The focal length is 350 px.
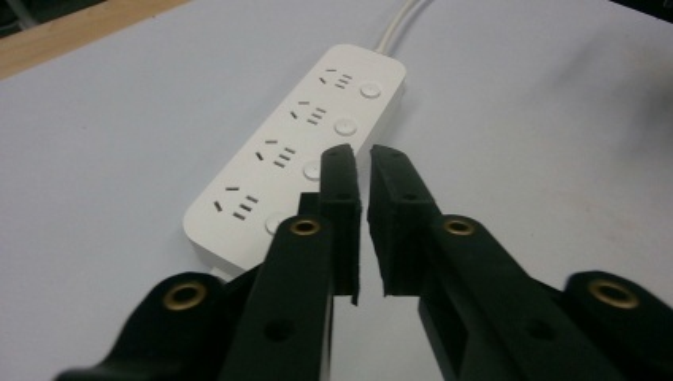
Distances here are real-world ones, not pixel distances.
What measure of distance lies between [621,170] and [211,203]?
30.2cm

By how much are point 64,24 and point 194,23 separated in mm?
137

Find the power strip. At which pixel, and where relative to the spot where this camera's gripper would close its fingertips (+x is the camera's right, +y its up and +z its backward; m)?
[302,150], offset (-0.027, 0.022, -0.118)

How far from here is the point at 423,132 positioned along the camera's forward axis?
0.282 meters

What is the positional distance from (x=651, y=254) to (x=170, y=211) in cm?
32.1

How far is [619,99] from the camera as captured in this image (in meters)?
0.314

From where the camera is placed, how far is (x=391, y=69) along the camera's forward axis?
27.6 centimetres

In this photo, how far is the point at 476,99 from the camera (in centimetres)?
30.7

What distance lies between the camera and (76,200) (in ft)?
0.768

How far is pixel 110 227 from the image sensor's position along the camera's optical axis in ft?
0.730

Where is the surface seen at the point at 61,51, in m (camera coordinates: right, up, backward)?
(-0.265, 0.134, -0.329)

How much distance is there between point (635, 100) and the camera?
31.3 cm

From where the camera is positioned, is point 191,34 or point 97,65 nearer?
point 97,65

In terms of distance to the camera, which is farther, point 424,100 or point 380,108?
point 424,100

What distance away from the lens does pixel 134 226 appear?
0.732 ft

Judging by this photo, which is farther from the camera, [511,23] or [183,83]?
[511,23]

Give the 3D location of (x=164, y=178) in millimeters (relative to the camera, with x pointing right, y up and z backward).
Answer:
(-123, 9, -245)

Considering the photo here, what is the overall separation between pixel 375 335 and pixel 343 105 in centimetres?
15.5
